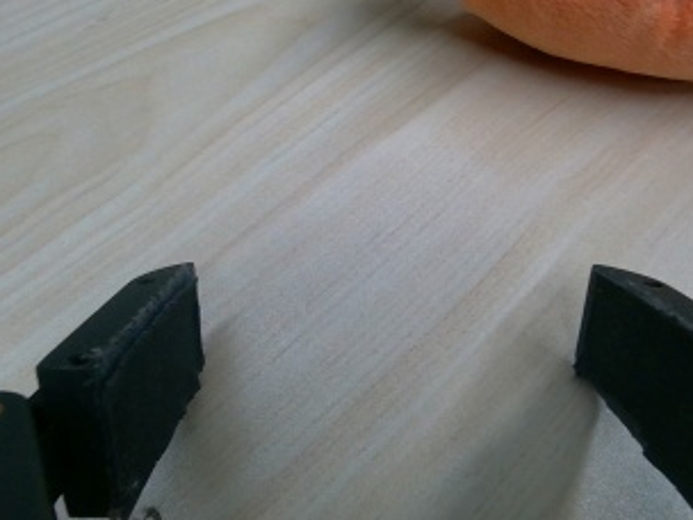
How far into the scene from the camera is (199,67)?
0.486 ft

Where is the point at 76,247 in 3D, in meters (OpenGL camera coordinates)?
(-0.066, 0.003, -0.119)

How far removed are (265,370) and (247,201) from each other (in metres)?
0.044

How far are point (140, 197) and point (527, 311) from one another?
0.099 m

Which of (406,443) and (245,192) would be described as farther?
(245,192)

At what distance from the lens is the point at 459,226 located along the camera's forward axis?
0.401 feet

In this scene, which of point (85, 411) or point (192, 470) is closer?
point (85, 411)

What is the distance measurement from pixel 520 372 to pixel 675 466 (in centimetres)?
3.7

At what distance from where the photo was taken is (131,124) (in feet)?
0.452

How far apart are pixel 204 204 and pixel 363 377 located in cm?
5.9

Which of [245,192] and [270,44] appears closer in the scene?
[245,192]

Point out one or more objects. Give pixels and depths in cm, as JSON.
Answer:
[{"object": "orange toy", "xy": [662, 33], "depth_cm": 11.7}]

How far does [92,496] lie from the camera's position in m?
0.063

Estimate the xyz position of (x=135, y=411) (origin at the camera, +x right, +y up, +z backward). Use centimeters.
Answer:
(-2.9, -2.1, -6.7)

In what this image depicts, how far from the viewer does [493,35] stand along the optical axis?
156mm

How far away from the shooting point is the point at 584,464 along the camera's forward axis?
9.7 centimetres

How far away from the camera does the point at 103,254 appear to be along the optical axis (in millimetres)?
118

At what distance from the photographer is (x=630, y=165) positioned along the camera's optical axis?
0.131 meters
